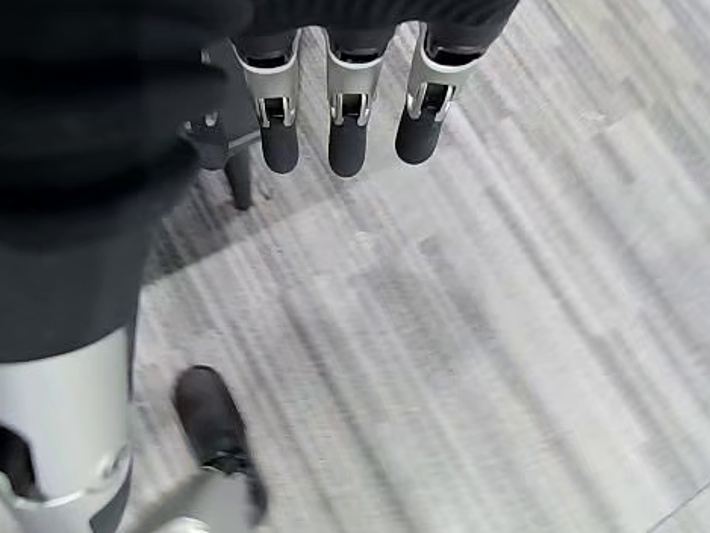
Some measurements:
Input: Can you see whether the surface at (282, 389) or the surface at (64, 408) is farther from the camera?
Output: the surface at (282, 389)
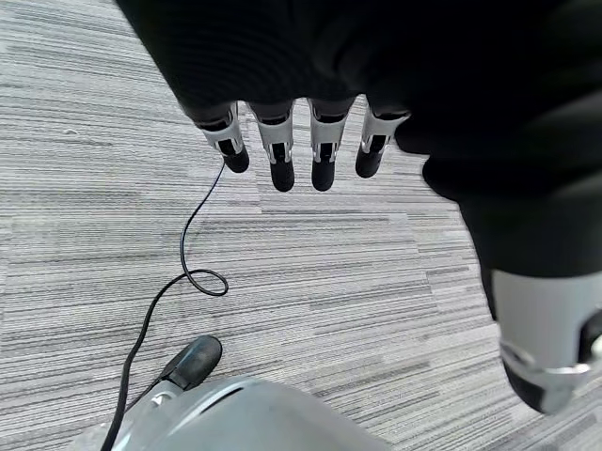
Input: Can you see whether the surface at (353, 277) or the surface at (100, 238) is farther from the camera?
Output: the surface at (353, 277)
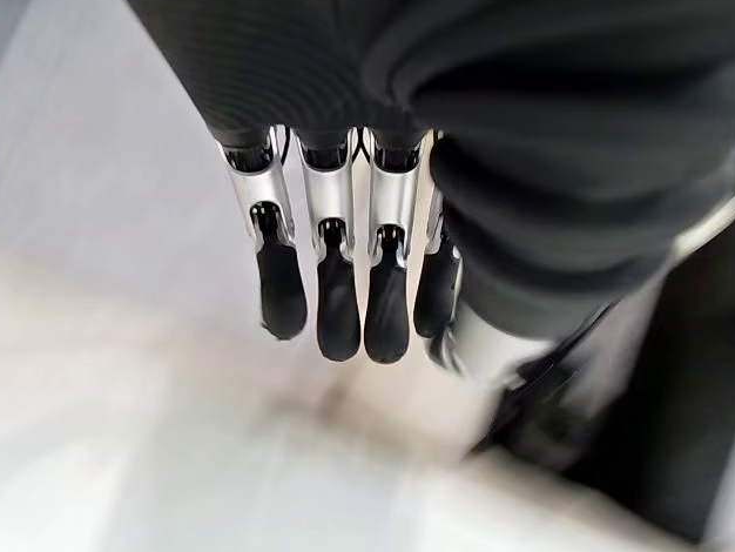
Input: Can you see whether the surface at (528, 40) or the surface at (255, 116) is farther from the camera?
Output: the surface at (255, 116)
